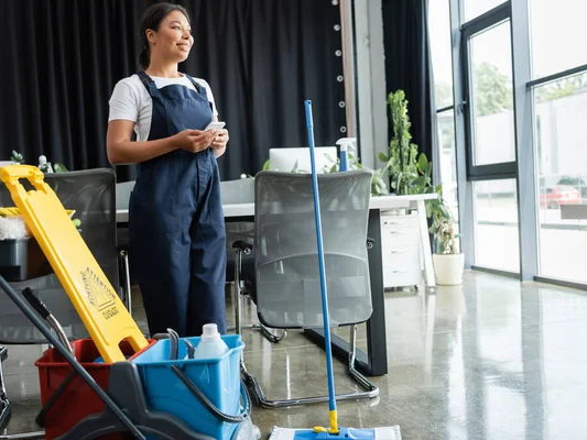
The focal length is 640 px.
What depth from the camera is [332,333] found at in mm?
3403

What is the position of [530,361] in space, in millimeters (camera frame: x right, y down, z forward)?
(997, 596, 2683)

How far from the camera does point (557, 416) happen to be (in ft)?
6.65

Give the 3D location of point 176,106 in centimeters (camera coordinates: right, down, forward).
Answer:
(-36, -35, 195)

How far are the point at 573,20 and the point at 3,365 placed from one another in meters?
4.20

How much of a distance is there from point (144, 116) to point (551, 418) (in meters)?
1.58

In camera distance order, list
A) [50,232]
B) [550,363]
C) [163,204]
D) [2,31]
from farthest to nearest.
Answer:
1. [2,31]
2. [550,363]
3. [163,204]
4. [50,232]

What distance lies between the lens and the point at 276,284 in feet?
7.33

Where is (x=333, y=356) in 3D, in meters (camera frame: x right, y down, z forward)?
(0.18, 0.63, 2.94)

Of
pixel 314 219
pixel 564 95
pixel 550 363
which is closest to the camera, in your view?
pixel 314 219

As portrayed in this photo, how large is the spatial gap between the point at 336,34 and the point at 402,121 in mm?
1591

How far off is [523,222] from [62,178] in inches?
148

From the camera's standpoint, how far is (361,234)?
89.9 inches

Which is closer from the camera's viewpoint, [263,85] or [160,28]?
[160,28]

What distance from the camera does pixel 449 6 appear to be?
227 inches

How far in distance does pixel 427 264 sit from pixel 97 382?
145 inches

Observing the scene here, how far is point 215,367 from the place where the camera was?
4.62 ft

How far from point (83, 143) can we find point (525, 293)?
4025 mm

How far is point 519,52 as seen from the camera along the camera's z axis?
192 inches

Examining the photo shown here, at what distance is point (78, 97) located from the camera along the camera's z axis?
5864mm

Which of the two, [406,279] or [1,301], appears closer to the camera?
[1,301]

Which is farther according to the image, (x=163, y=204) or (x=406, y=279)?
(x=406, y=279)

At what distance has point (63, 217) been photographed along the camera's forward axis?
1.62 meters
